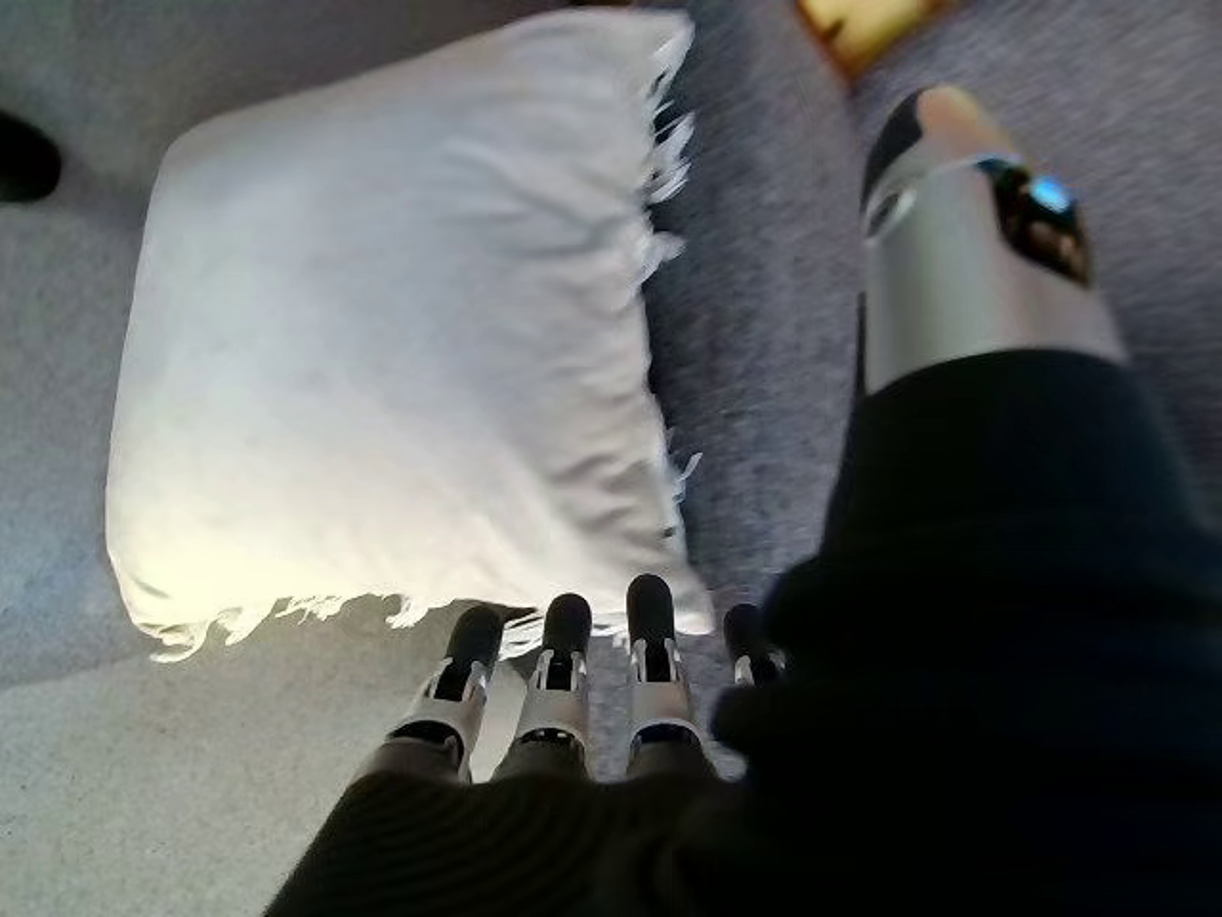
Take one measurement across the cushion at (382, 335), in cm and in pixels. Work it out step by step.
Actual size ≈ 31.0 cm
Edge pixels: (125, 345), (646, 325)
Size in pixels = √((646 − 125)² + (345 − 325)²) = 521 px
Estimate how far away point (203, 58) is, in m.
0.491
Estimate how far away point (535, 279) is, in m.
0.283
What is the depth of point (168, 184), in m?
0.368
